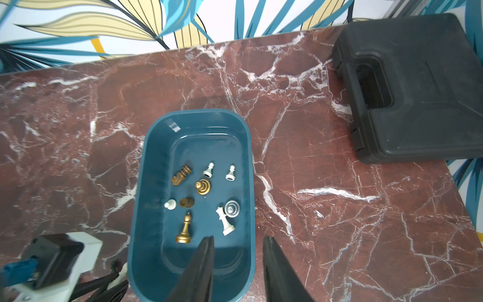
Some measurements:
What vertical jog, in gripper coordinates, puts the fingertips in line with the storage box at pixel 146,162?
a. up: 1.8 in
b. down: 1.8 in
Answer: b. down: 1.8 in
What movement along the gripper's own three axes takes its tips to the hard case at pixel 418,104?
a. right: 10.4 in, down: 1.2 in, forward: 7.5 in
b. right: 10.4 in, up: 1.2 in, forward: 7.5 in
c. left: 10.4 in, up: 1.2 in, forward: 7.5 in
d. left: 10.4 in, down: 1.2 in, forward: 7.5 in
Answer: b. right: 10.4 in, up: 1.2 in, forward: 7.5 in
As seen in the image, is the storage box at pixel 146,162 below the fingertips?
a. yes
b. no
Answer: b. no
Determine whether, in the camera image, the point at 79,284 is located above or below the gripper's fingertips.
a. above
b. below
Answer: b. below
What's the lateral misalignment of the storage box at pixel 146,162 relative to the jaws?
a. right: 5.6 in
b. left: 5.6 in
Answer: b. left: 5.6 in
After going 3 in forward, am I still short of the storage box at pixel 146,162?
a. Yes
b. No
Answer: a. Yes
